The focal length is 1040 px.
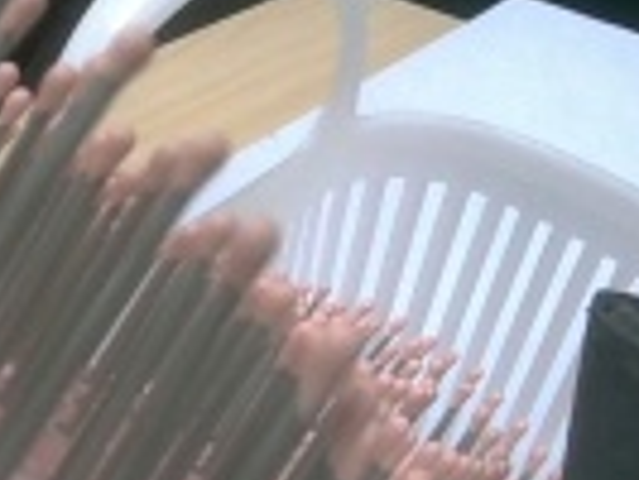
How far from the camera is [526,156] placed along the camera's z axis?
0.21 meters

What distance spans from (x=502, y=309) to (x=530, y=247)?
14mm

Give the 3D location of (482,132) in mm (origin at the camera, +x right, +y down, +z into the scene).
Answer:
(29, -20, 213)

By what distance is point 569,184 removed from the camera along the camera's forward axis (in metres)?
0.21

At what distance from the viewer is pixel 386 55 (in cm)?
49.2

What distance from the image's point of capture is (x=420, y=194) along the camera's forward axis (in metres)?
0.22

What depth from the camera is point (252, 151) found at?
1.283ft

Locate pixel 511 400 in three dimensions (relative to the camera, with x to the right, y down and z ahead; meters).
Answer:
(0.037, 0.033, 0.224)

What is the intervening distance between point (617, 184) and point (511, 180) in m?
0.02

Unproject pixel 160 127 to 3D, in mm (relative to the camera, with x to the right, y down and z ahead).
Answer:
(-65, -46, 427)

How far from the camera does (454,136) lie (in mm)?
212

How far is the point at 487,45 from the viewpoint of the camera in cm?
48.6

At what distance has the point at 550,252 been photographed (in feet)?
0.70

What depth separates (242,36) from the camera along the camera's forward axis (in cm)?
51.2
